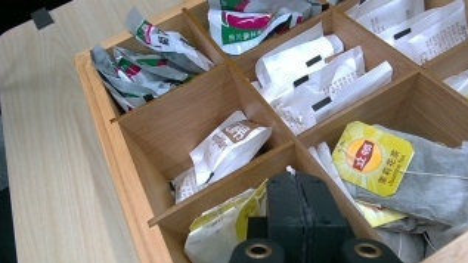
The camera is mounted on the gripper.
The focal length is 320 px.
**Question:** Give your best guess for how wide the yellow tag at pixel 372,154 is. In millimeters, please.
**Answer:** In reality, the yellow tag at pixel 372,154 is 30 mm wide.

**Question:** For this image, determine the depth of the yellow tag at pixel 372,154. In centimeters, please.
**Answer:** Looking through the camera, the yellow tag at pixel 372,154 is about 14.3 cm away.

